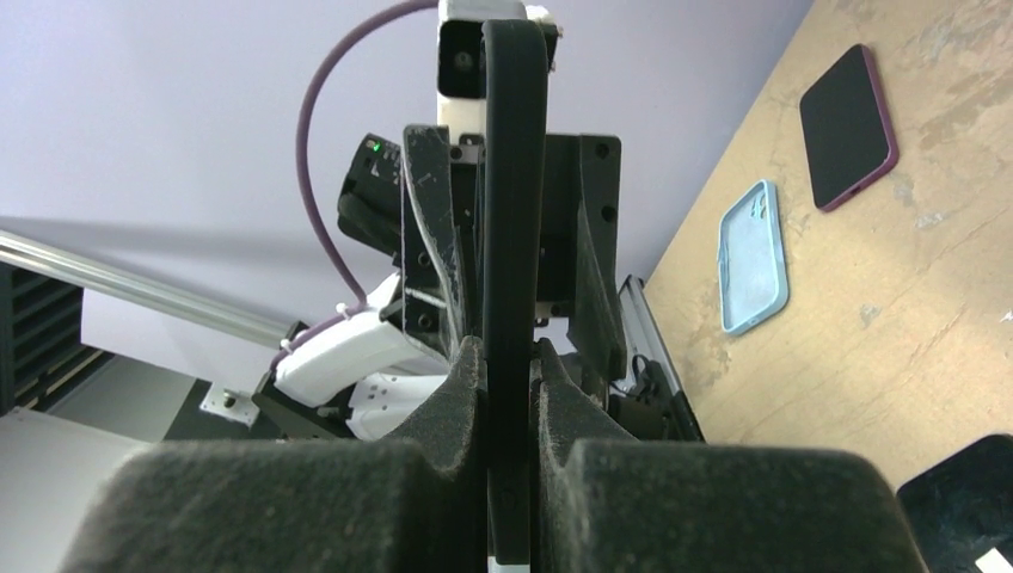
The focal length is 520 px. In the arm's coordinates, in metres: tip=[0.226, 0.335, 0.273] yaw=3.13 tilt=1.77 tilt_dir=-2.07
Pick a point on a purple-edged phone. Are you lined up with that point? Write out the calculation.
Purple-edged phone: pixel (842, 106)
Where the gripper would land if it went straight down: right of the image
Error right in the image: about 0.162 m (measured in the arm's xy plane; from this camera angle, the point appears left of the landing spot)
Error up in the image: about 0.328 m
Image right, in the arm's axes = (cos(yaw), sin(yaw)) = (cos(3.13), sin(3.13)) = (-1.000, 0.012)
Image up, in the arm's axes = (-sin(yaw), cos(yaw)) = (-0.012, -1.000)
Move = error right * image right + error up * image up = 0.162 * (-1.000, 0.012) + 0.328 * (-0.012, -1.000) = (-0.166, -0.326) m
New position = tip + move = (0.226, 0.335) + (-0.166, -0.326) = (0.060, 0.009) m
Length of the move = sqrt((-0.166)^2 + (-0.326)^2) = 0.366 m
Lined up (within 0.02 m)? 0.366 >= 0.02, so no
